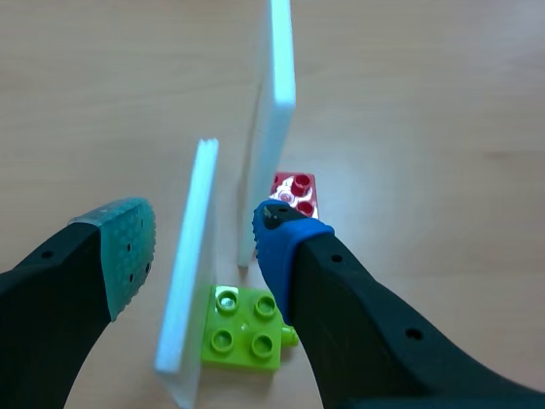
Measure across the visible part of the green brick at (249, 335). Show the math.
Real size ≈ 3.2 cm
Edge pixels: (246, 367), (255, 288)
Size in the image = √((255 − 246)² + (367 − 288)²) = 80 px
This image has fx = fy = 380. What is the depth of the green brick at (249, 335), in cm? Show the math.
Distance from the camera = focal length × real size ÷ size in the image = 380 × 3.2 ÷ 80 = 15.2 cm
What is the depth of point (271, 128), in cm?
10.5
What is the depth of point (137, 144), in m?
0.239
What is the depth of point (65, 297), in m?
0.081
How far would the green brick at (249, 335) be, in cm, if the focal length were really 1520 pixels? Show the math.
Distance from the camera = focal length × real size ÷ size in the image = 1520 × 3.2 ÷ 80 = 60.8 cm
